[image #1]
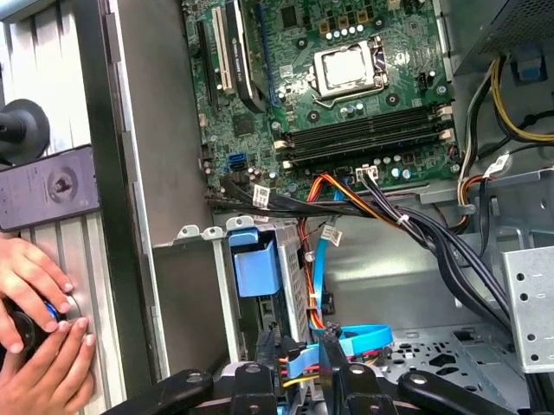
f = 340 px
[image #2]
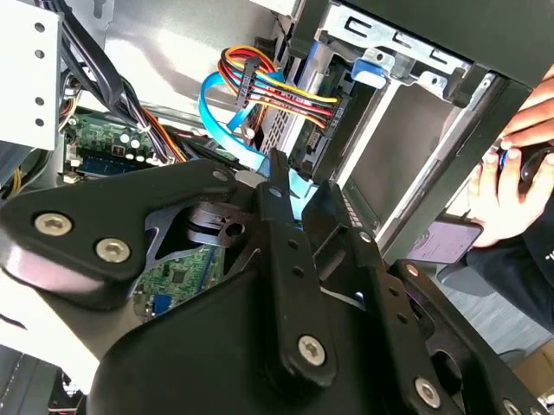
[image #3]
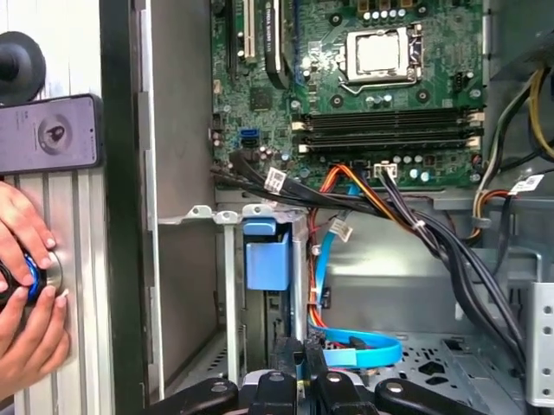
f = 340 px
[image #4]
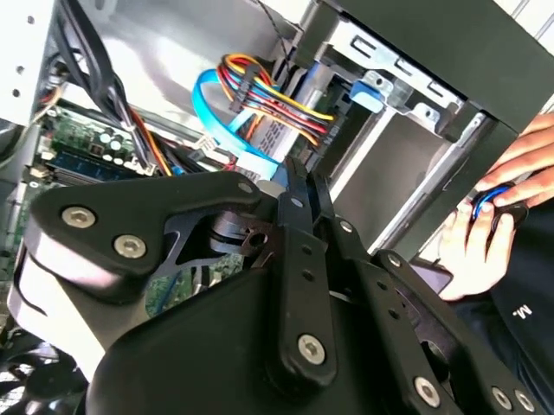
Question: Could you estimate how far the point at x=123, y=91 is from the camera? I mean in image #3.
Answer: I'd say 18.1 centimeters.

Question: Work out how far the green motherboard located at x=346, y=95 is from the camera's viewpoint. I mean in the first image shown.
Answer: 32.6 centimeters or so.

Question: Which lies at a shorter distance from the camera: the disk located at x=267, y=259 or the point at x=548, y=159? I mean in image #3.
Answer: Pretty sure it's the disk located at x=267, y=259.

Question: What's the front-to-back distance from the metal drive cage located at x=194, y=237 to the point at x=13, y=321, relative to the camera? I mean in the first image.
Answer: Depth difference is 15.6 centimeters.

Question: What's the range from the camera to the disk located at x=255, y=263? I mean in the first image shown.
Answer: I'd estimate 20.3 centimeters.

